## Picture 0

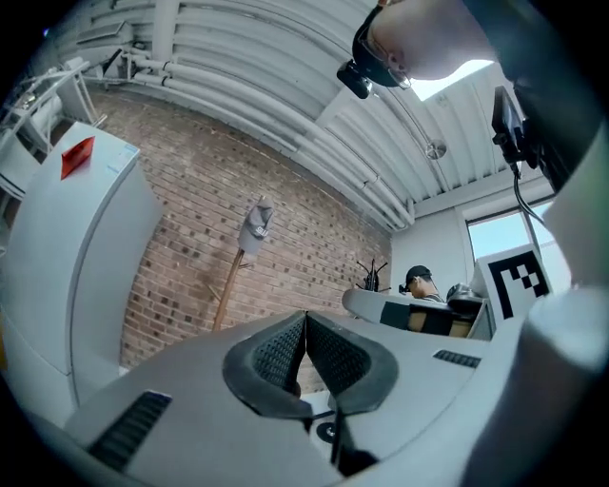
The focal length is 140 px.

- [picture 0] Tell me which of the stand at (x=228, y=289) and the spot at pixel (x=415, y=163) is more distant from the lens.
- The spot at pixel (x=415, y=163).
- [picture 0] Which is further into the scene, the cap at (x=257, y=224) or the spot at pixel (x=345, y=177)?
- The spot at pixel (x=345, y=177).
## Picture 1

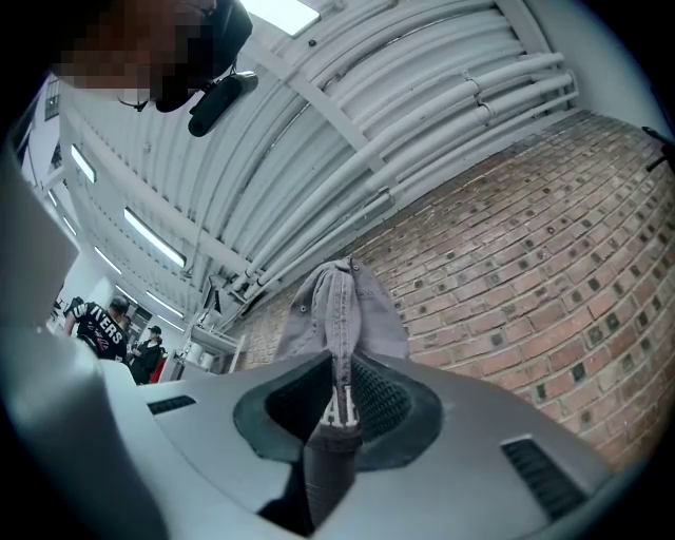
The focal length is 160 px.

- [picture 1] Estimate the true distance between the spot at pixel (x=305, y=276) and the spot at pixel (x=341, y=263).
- 1.39 m.
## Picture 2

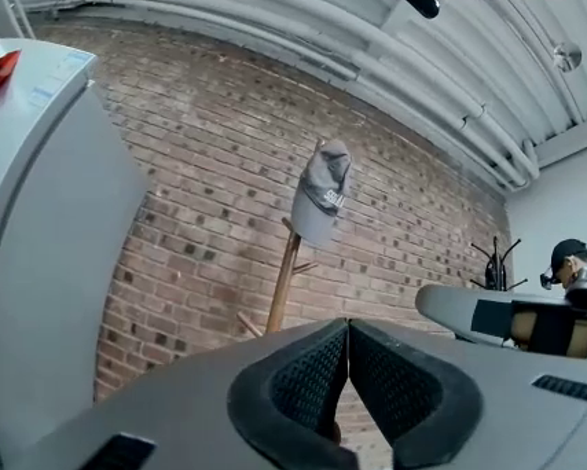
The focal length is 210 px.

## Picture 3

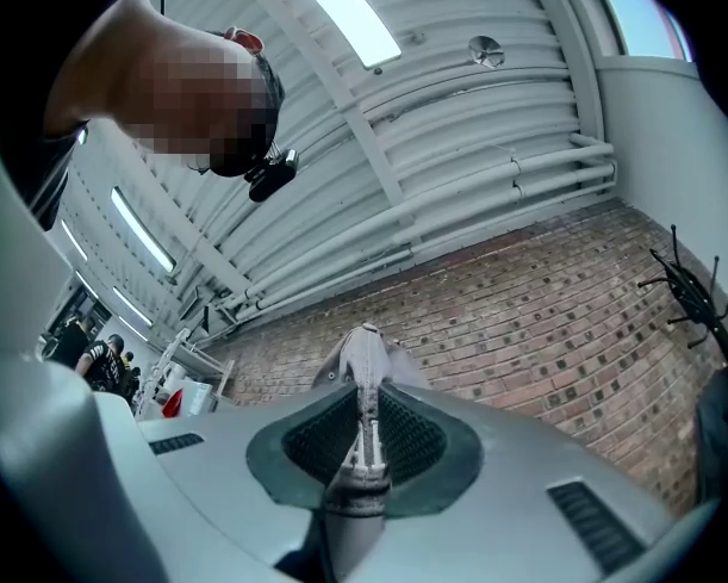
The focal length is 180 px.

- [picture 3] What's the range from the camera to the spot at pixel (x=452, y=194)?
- 0.91 m.
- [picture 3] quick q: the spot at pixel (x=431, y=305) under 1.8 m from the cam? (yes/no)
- Yes.
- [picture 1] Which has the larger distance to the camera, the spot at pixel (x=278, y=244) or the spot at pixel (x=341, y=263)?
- The spot at pixel (x=278, y=244).
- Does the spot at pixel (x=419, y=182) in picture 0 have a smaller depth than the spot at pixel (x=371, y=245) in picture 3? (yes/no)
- No.
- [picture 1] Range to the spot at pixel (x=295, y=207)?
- 1.44 m.
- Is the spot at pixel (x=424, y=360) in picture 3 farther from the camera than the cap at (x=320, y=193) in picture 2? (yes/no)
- Yes.
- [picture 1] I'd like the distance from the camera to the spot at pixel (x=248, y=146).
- 1.02 m.
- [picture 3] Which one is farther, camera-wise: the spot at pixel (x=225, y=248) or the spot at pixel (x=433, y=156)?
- The spot at pixel (x=225, y=248).
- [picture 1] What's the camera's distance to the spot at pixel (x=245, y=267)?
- 1.96 m.
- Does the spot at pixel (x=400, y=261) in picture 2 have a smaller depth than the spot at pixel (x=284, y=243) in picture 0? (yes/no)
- Yes.
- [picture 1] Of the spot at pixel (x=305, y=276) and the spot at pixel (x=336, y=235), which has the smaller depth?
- The spot at pixel (x=336, y=235).
